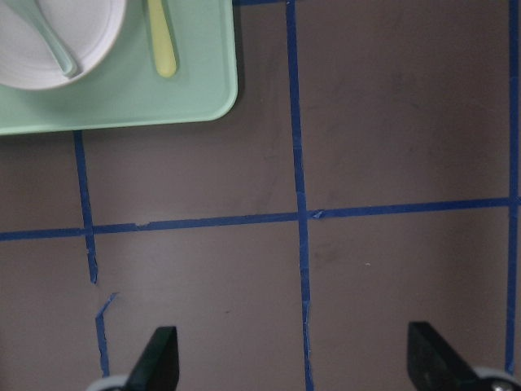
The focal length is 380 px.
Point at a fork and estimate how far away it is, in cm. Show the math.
Position in the image: (160, 41)
Opposite edges: (151, 39), (171, 37)
Apparent span = √((171 − 151)² + (39 − 37)²) = 20 px
Actual span ≈ 2.1 cm
Depth = focal length × actual span / apparent span = 380 × 2.1 / 20 = 39.9 cm
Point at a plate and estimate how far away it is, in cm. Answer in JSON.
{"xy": [90, 41], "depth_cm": 39.1}
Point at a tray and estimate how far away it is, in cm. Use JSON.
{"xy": [164, 107], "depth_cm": 40.9}
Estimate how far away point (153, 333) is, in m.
0.44
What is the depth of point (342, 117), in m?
0.41
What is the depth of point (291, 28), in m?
0.40
